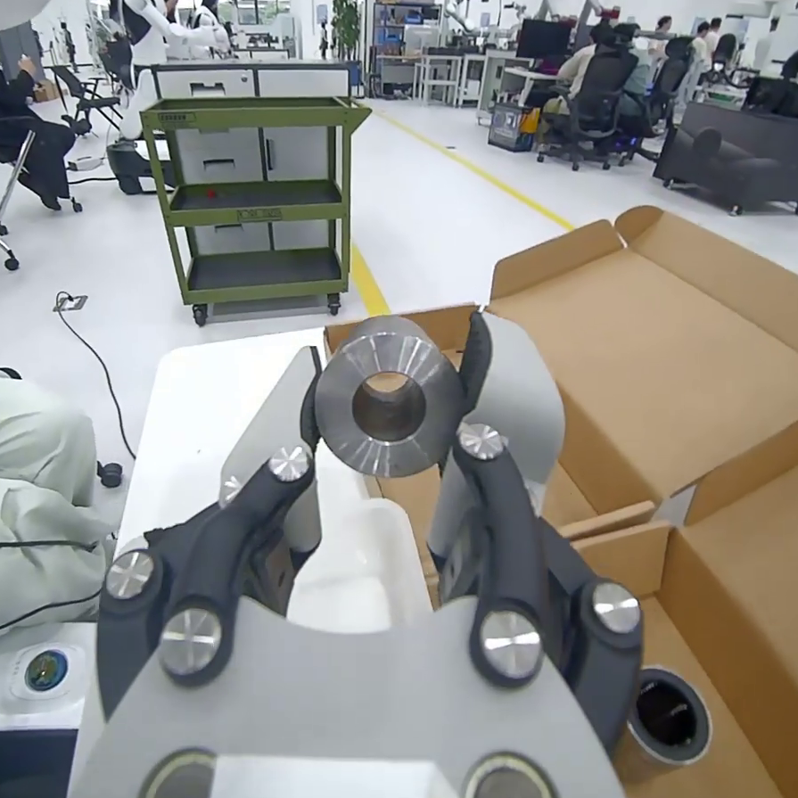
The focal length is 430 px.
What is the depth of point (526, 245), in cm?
224.5
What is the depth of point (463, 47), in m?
4.74
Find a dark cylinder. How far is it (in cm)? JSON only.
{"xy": [667, 719], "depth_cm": 22.2}
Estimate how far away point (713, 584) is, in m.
0.27
